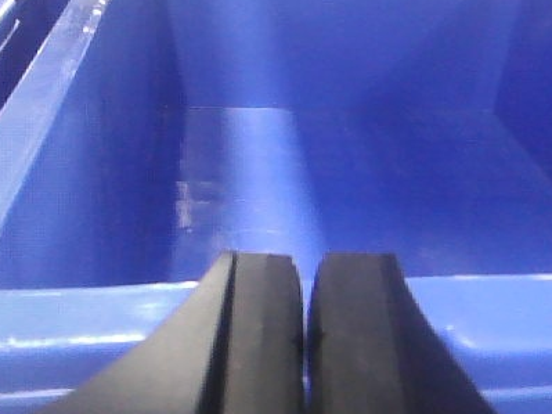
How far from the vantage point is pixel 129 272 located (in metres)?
0.38

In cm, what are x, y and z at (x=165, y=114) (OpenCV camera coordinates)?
(-9.3, -7.8, 57.0)

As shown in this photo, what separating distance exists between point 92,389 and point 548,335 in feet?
0.30

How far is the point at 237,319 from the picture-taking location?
0.10 m

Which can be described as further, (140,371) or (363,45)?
(363,45)

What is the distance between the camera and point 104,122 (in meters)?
0.31

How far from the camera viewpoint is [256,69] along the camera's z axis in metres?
0.58

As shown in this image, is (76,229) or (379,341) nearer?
(379,341)

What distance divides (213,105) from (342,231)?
0.655ft

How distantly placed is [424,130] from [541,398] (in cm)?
46.3

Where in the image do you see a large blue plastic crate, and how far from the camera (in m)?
[273, 172], 0.514 m

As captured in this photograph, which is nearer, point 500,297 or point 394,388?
point 394,388

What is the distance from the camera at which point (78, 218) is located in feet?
0.84

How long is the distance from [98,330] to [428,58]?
1.659 ft

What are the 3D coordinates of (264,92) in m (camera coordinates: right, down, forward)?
(-0.010, -0.101, 0.591)

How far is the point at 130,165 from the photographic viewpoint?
1.284 ft

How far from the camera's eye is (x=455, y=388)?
83 mm

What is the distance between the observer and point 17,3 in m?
0.35
